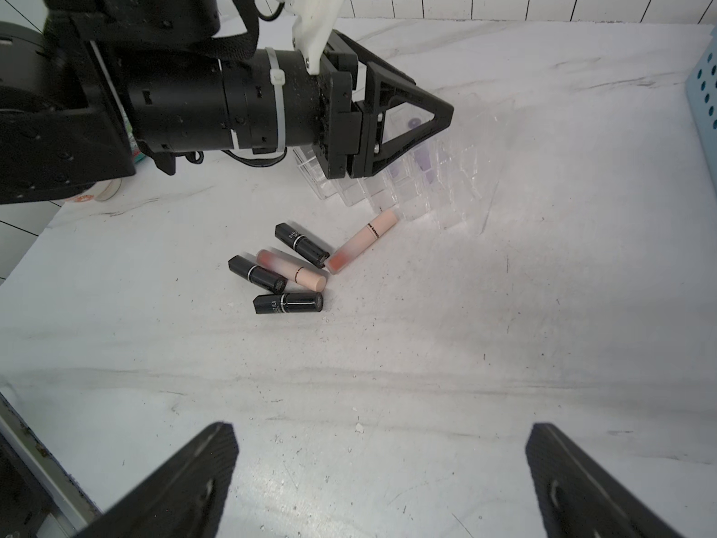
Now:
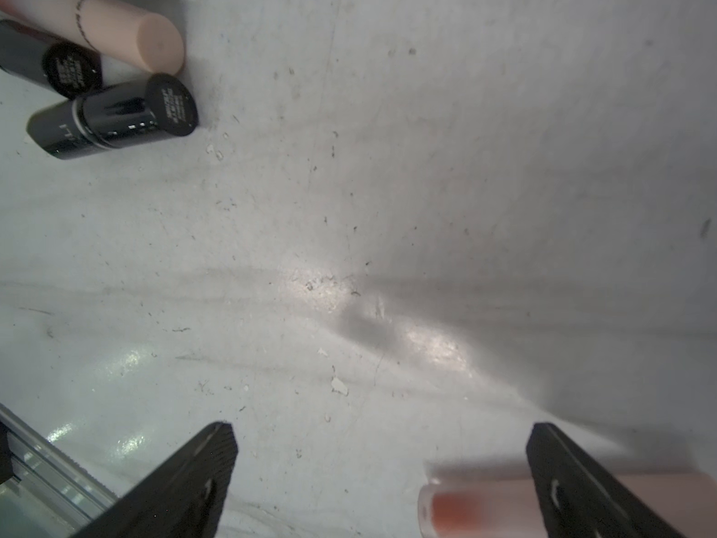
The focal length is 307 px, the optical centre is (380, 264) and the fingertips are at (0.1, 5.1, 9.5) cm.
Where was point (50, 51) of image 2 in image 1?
[277, 279]
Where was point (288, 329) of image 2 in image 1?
[339, 398]
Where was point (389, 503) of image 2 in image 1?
[376, 508]
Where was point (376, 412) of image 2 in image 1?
[375, 442]
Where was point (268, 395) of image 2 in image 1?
[318, 438]
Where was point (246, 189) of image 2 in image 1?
[335, 334]
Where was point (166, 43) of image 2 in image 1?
[323, 284]
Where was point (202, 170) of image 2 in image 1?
[318, 325]
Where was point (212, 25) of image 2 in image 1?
[337, 281]
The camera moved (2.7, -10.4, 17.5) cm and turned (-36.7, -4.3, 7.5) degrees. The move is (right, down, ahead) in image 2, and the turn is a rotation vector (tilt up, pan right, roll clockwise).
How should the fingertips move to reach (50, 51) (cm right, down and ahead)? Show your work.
In image 1: (277, 279)
Lens distortion: small
With the camera's turn undone = (277, 279) rotated by (36.7, 4.3, -7.5) degrees = (275, 77)
Disparity in x = 275 - 50 = 225 px
Pixels from centre = 275 - 380 = -105 px
Depth = (focal length * move right - pixels from centre * move ahead) / disparity = (307 * 2.7 - (-105) * 17.5) / 225 = (828.9 - (-1837.5)) / 225 = 2666.4 / 225 = 11.9 cm
Right of the camera ~ -12.8 cm
Down from the camera ~ -7.7 cm
Offset = (right, down, depth) - fingertips = (-12.8, -7.7, 11.9) - (0.1, 5.1, 9.5) = (-12.9, -12.8, 2.4) cm
Would the fingertips close on that exact spot? no
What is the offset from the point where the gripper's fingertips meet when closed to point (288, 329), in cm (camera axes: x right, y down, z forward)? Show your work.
In image 1: (339, 398)
Lens distortion: small, but non-square pixels can throw off triangulation
Depth by eye ~ 13.3 cm
Right of the camera ~ -4.0 cm
Down from the camera ~ 2.6 cm
Offset = (right, down, depth) - fingertips = (-4.0, 2.6, 13.3) - (0.1, 5.1, 9.5) = (-4.1, -2.5, 3.8) cm
Would the fingertips close on that exact spot? no
